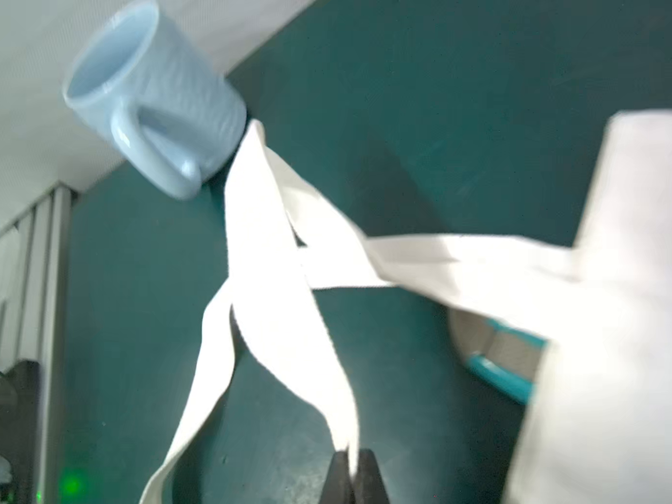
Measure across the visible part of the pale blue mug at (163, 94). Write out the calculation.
Physical size ~ 8.6 cm
Opposite edges: (116, 147), (200, 54)
Size in pixels = sqrt((200 - 116)**2 + (147 - 54)**2) = 125 px
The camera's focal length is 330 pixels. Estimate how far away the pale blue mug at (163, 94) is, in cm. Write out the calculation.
Distance from the camera = focal length * physical size / size in pixels = 330 * 8.6 / 125 = 22.7 cm
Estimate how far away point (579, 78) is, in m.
0.179
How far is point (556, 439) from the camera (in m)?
0.123
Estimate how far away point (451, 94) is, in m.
0.208
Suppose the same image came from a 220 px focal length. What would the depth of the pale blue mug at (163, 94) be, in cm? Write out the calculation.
Distance from the camera = focal length * physical size / size in pixels = 220 * 8.6 / 125 = 15.1 cm
